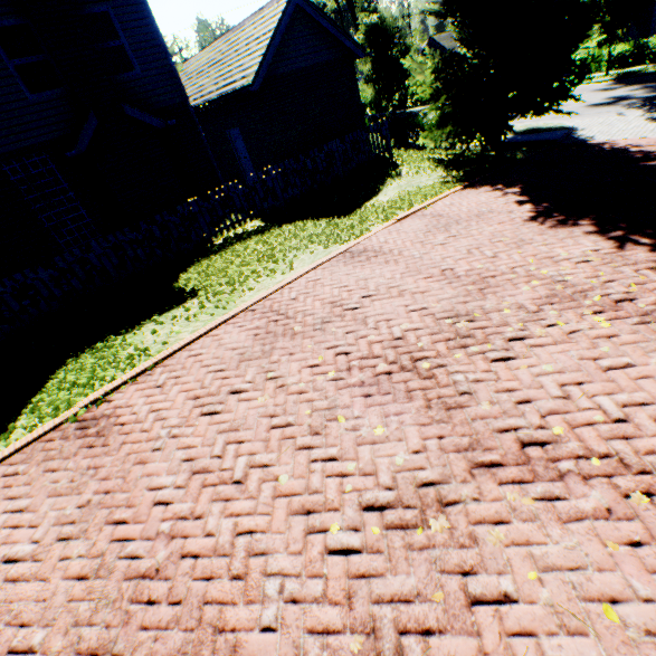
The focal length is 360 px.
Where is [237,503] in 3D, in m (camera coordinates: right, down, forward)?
(-0.86, 1.69, 3.52)

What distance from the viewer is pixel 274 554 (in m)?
3.03

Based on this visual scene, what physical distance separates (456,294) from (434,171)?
367 inches

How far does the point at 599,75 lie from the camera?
22314 millimetres

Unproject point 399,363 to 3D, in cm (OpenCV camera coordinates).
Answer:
(91, 45, 449)

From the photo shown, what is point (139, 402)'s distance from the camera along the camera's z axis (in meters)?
5.29

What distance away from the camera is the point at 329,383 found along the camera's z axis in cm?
453

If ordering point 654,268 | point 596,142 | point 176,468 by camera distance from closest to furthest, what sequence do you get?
point 176,468, point 654,268, point 596,142

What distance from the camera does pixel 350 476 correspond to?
11.2 ft

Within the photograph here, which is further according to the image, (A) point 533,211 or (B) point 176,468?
(A) point 533,211

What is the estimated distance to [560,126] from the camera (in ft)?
50.0

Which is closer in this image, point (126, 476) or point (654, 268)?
point (126, 476)

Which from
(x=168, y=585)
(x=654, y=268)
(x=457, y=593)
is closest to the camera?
(x=457, y=593)

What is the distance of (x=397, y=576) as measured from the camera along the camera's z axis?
2.66 metres

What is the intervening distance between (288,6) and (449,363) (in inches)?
558

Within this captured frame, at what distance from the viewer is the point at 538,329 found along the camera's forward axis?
14.3 feet

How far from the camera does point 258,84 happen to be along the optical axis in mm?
12339

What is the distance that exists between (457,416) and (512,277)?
2.94 meters

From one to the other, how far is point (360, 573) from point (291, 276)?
5649 mm

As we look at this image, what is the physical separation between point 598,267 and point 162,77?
12878mm

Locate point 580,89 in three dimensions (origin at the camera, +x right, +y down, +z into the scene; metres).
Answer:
(15.25, -14.35, 20.71)

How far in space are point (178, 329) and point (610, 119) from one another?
18640 mm

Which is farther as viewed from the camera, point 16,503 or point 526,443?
point 16,503
